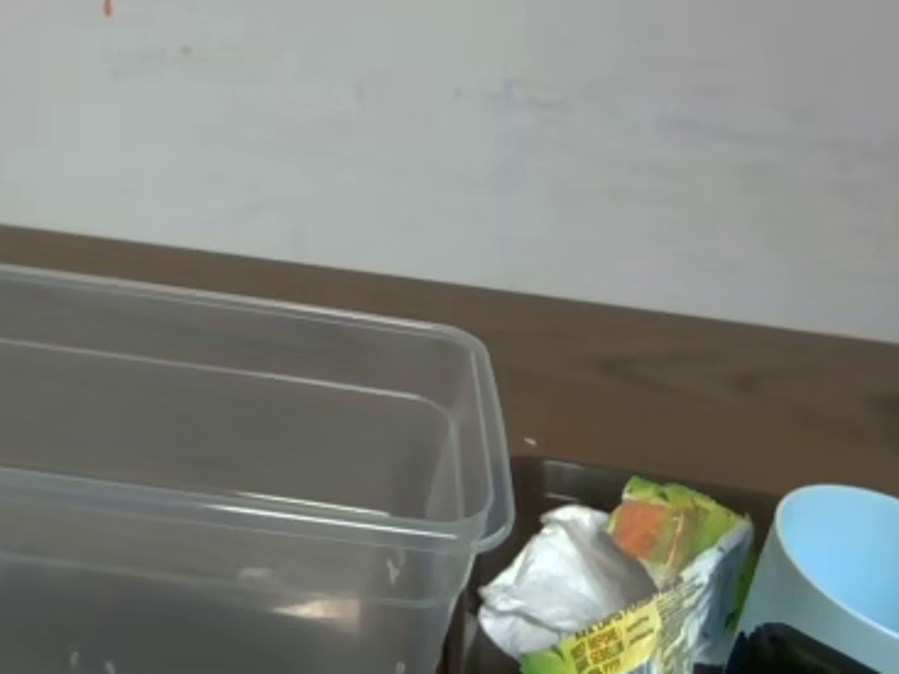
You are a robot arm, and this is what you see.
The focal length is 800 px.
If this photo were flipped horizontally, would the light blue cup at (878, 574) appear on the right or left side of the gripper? left
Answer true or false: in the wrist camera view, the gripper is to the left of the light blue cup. true
